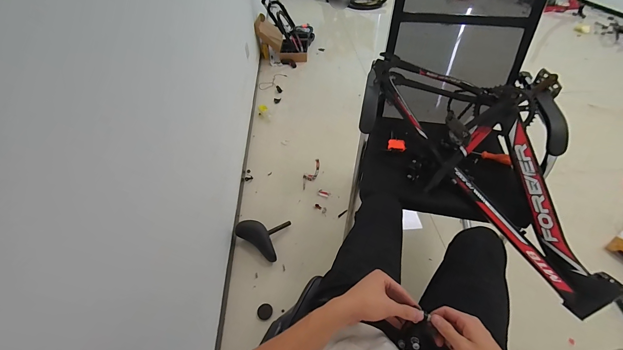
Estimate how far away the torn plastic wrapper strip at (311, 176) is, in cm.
152.3
